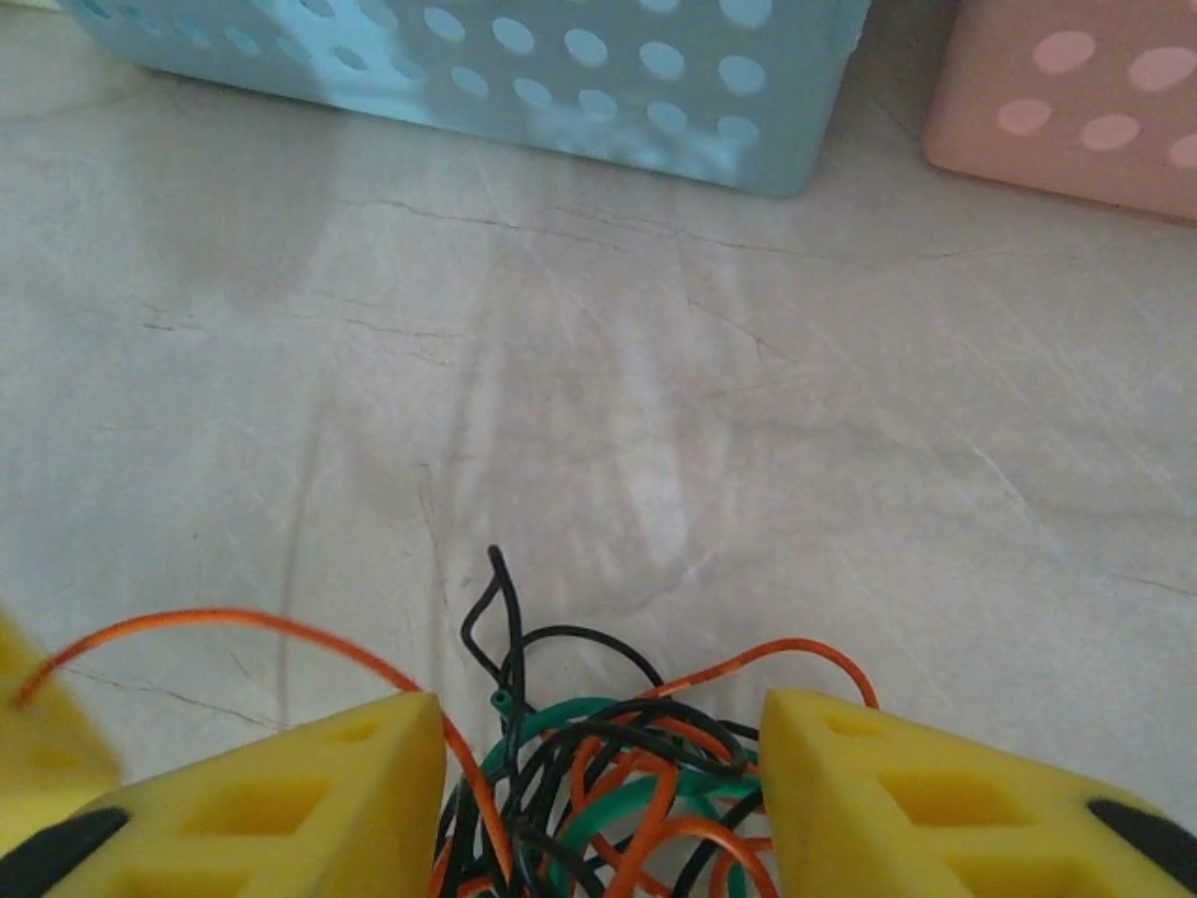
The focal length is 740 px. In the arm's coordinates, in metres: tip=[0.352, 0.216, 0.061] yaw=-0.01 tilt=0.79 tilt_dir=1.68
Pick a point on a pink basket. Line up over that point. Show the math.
Pink basket: at (1085, 96)
Spot straight below the gripper: (623, 722)
Offset right in the image ≈ 0.084 m
Offset up in the image ≈ 0.101 m
Image right, in the arm's axes = (cos(yaw), sin(yaw)) = (cos(-0.01), sin(-0.01)) = (1.000, -0.010)
Image up, in the arm's axes = (-sin(yaw), cos(yaw)) = (0.010, 1.000)
Move = offset right × image right + offset up × image up = 0.084 × (1.000, -0.010) + 0.101 × (0.010, 1.000) = (0.085, 0.100) m
New position = tip + move = (0.352, 0.216) + (0.085, 0.100) = (0.437, 0.316) m
Distance to move = √(0.085² + 0.100²) = 0.131 m
Lined up before moving (within 0.02 m)? 0.131 ≥ 0.02, so no
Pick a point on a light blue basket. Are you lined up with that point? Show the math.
Light blue basket: at (563, 64)
Spot straight below the gripper: (623, 722)
Offset right in the image ≈ -0.006 m
Offset up in the image ≈ 0.119 m
Image right, in the arm's axes = (cos(yaw), sin(yaw)) = (cos(-0.01), sin(-0.01)) = (1.000, -0.010)
Image up, in the arm's axes = (-sin(yaw), cos(yaw)) = (0.010, 1.000)
Move = offset right × image right + offset up × image up = -0.006 × (1.000, -0.010) + 0.119 × (0.010, 1.000) = (-0.005, 0.119) m
New position = tip + move = (0.352, 0.216) + (-0.005, 0.119) = (0.347, 0.335) m
Distance to move = √((-0.005)² + 0.119²) = 0.119 m
Lined up (within 0.02 m)? 0.119 ≥ 0.02, so no
